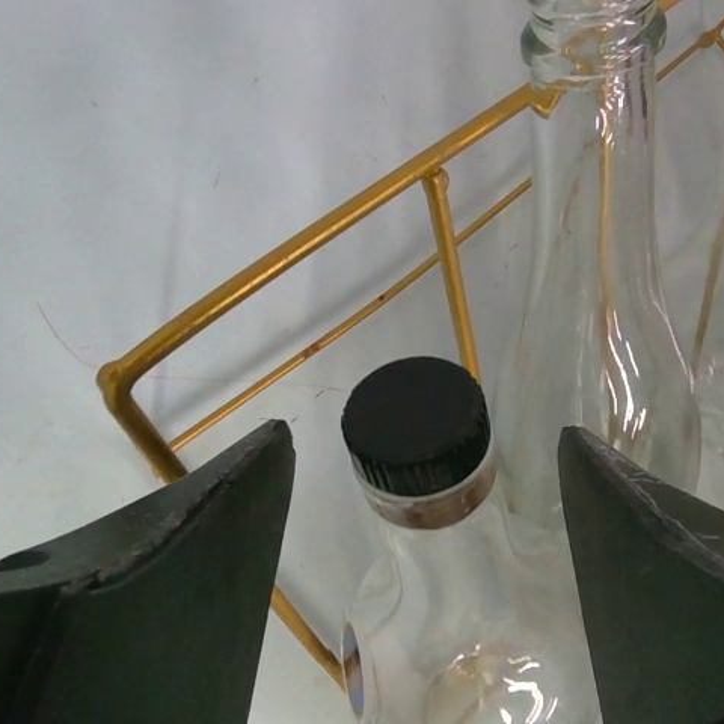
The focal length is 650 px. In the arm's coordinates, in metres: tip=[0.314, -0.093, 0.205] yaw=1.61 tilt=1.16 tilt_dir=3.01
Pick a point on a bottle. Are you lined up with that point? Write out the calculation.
Bottle: pixel (463, 579)
Spot straight below the gripper: (419, 440)
Offset right in the image ≈ 0.016 m
Offset up in the image ≈ -0.032 m
Image right, in the arm's axes = (cos(yaw), sin(yaw)) = (cos(1.61), sin(1.61)) = (-0.039, 0.999)
Image up, in the arm's axes = (-sin(yaw), cos(yaw)) = (-0.999, -0.039)
Move = offset right * image right + offset up * image up = 0.016 * (-0.039, 0.999) + (-0.032) * (-0.999, -0.039) = (0.031, 0.017) m
Target = tip + move = (0.314, -0.093) + (0.031, 0.017) = (0.345, -0.076) m
Length of the move = sqrt(0.031^2 + 0.017^2) = 0.035 m
Lined up (within 0.02 m)? 0.035 >= 0.02, so no
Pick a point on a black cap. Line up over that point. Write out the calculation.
Black cap: pixel (414, 418)
Spot straight below the gripper: (419, 440)
Offset right in the image ≈ -0.012 m
Offset up in the image ≈ 0.000 m
Image right, in the arm's axes = (cos(yaw), sin(yaw)) = (cos(1.61), sin(1.61)) = (-0.039, 0.999)
Image up, in the arm's axes = (-sin(yaw), cos(yaw)) = (-0.999, -0.039)
Move = offset right * image right + offset up * image up = -0.012 * (-0.039, 0.999) + 0.000 * (-0.999, -0.039) = (0.000, -0.012) m
Target = tip + move = (0.314, -0.093) + (0.000, -0.012) = (0.314, -0.105) m
Length of the move = sqrt(0.000^2 + (-0.012)^2) = 0.012 m
Already lined up (within 0.02 m)? 0.012 < 0.02, so yes
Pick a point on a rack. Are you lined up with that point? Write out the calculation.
Rack: pixel (423, 172)
Spot straight below the gripper: (419, 440)
Offset right in the image ≈ -0.005 m
Offset up in the image ≈ 0.060 m
Image right, in the arm's axes = (cos(yaw), sin(yaw)) = (cos(1.61), sin(1.61)) = (-0.039, 0.999)
Image up, in the arm's axes = (-sin(yaw), cos(yaw)) = (-0.999, -0.039)
Move = offset right * image right + offset up * image up = -0.005 * (-0.039, 0.999) + 0.060 * (-0.999, -0.039) = (-0.060, -0.007) m
Target = tip + move = (0.314, -0.093) + (-0.060, -0.007) = (0.254, -0.100) m
Length of the move = sqrt((-0.060)^2 + (-0.007)^2) = 0.060 m
Lined up (within 0.02 m)? 0.060 >= 0.02, so no
